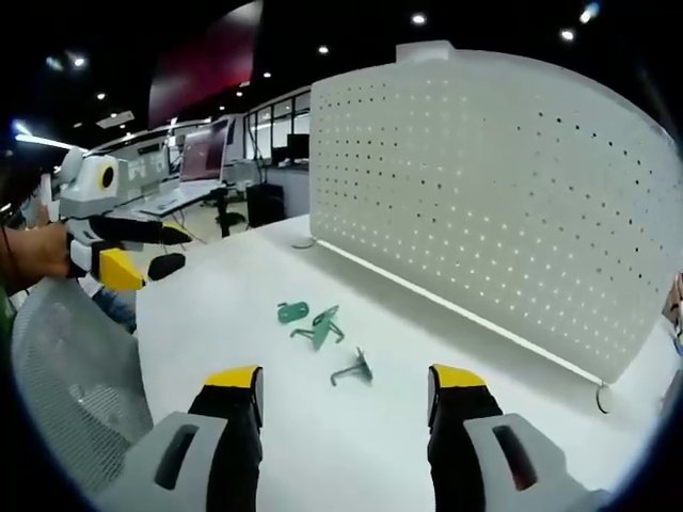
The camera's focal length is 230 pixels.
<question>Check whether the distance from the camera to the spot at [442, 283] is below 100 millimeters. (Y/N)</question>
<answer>N.</answer>
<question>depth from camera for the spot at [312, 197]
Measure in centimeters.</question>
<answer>48.6 centimeters.</answer>
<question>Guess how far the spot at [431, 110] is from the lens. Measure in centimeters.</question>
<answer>23.9 centimeters.</answer>
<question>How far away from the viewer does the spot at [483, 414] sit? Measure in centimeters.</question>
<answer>5.3 centimeters.</answer>
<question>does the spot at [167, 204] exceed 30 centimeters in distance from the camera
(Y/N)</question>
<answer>Y.</answer>
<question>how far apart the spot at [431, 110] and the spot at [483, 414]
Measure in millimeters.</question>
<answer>328 millimeters.</answer>
